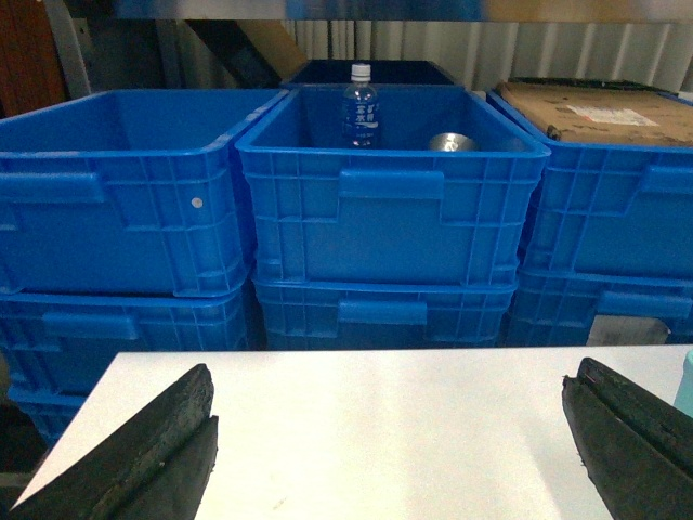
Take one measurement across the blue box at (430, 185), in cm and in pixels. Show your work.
Real size ≈ 28.8 cm
Endpoints: (250, 182), (534, 187)
Size in the image = √((534 − 250)² + (187 − 182)²) = 284 px
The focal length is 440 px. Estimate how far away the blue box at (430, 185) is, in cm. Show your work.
Depth = focal length × real size ÷ size in the image = 440 × 28.8 ÷ 284 = 44.6 cm
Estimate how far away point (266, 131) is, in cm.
51.8
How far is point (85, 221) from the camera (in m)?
0.428
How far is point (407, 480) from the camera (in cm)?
35.0
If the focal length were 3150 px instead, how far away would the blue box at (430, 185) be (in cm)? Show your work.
Depth = focal length × real size ÷ size in the image = 3150 × 28.8 ÷ 284 = 319.4 cm
